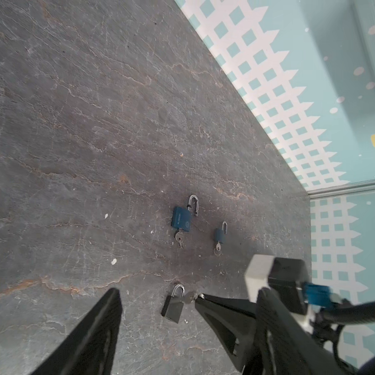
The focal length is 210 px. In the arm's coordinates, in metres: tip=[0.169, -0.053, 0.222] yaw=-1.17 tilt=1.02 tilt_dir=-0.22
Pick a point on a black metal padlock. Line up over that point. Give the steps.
Black metal padlock: pixel (171, 308)
Going straight down, the gripper lands at: (55, 271)
Offset right in the picture ≈ 0.166 m
Offset up in the picture ≈ -0.059 m
Picture right, in the arm's axes = (cos(yaw), sin(yaw)) = (cos(-1.17), sin(-1.17)) = (0.390, -0.921)
Picture up, in the arm's axes = (-sin(yaw), cos(yaw)) = (0.921, 0.390)
Move = offset right × picture right + offset up × picture up = 0.166 × (0.390, -0.921) + (-0.059) × (0.921, 0.390) = (0.010, -0.176) m
Goal = tip + move = (0.169, -0.053) + (0.010, -0.176) = (0.179, -0.229) m
Distance to move = √(0.010² + (-0.176)²) = 0.176 m
Lined up before moving (within 0.02 m)? 0.176 ≥ 0.02, so no
